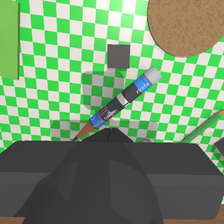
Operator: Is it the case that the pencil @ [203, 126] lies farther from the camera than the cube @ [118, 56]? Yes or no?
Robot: yes
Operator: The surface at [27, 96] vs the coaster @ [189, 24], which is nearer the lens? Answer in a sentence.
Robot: Of the surface at [27, 96] and the coaster @ [189, 24], the shallower in depth is the coaster @ [189, 24].
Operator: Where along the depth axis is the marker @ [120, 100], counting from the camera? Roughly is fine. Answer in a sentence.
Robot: The marker @ [120, 100] sits 0.18 meters from the camera.
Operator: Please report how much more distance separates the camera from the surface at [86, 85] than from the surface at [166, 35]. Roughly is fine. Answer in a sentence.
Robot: In this image, the surface at [86, 85] is behind the surface at [166, 35] by roughly 0.03 meters.
